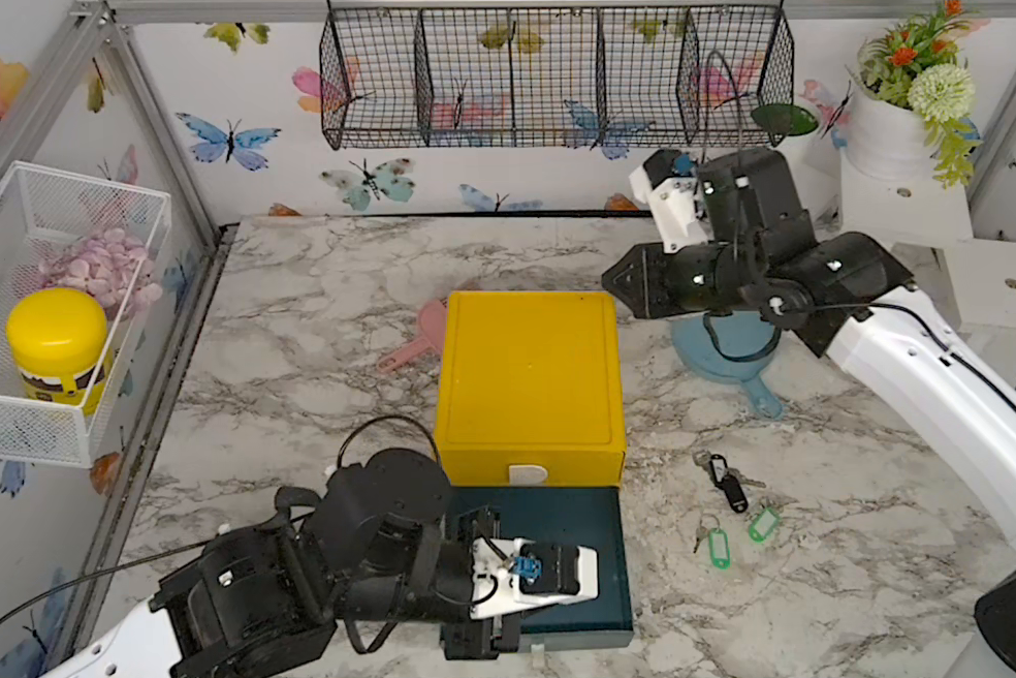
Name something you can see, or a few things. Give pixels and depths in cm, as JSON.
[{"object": "key with black tag", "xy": [733, 485], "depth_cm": 95.9}, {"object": "pink flower bunch", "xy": [113, 266], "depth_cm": 70.4}, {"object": "white pot with flowers", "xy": [912, 115], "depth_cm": 86.7}, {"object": "yellow lidded jar", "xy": [59, 339], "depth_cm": 64.2}]
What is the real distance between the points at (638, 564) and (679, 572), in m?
0.048
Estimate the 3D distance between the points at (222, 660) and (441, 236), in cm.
86.1
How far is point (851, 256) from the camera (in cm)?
54.9
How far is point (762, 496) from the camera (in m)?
0.954
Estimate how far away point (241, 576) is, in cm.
46.0
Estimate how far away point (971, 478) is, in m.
0.492
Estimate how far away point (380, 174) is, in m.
1.213
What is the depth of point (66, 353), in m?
0.646
